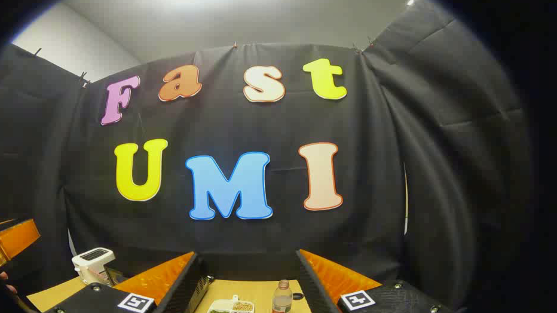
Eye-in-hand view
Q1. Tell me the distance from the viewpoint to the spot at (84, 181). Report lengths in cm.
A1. 59.6 cm

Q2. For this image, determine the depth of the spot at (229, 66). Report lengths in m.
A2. 0.835 m

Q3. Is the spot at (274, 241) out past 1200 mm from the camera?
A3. no

